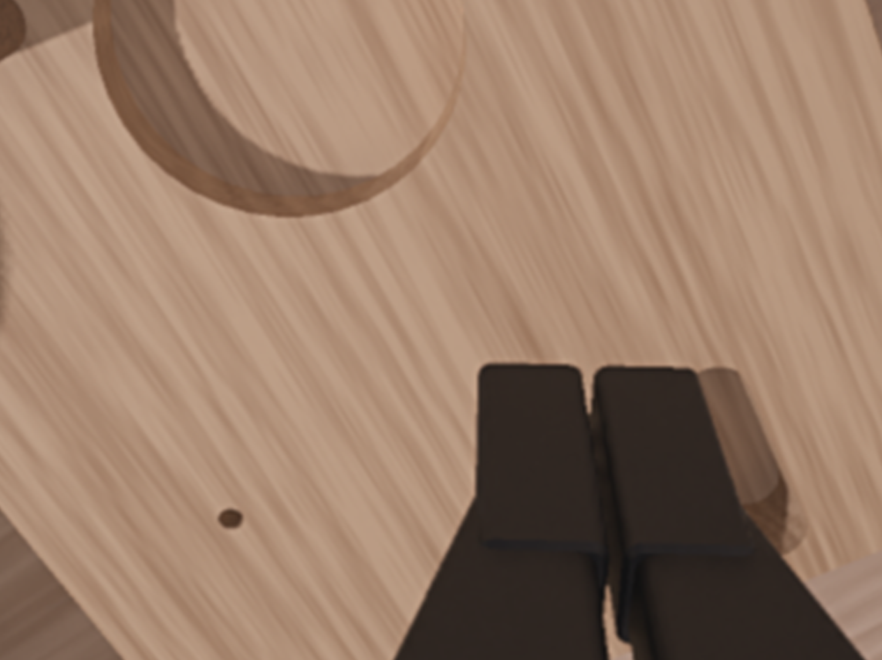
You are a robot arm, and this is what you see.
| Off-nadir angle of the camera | 28 degrees |
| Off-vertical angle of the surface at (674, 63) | 90 degrees |
